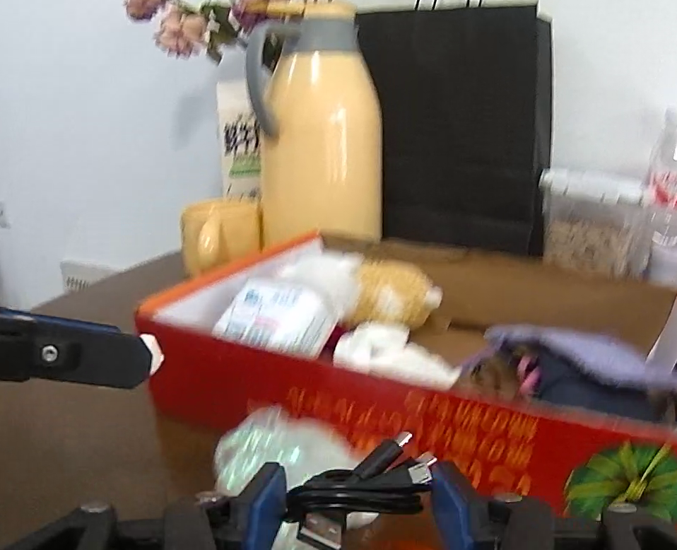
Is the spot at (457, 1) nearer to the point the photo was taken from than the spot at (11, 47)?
yep
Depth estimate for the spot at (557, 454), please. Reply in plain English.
It's 19.6 centimeters away.
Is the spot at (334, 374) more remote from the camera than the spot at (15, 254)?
nope
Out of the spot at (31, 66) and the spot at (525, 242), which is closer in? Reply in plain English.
Closer: the spot at (525, 242)
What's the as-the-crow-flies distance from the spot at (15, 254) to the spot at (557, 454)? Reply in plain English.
I'd say 175.9 centimeters.
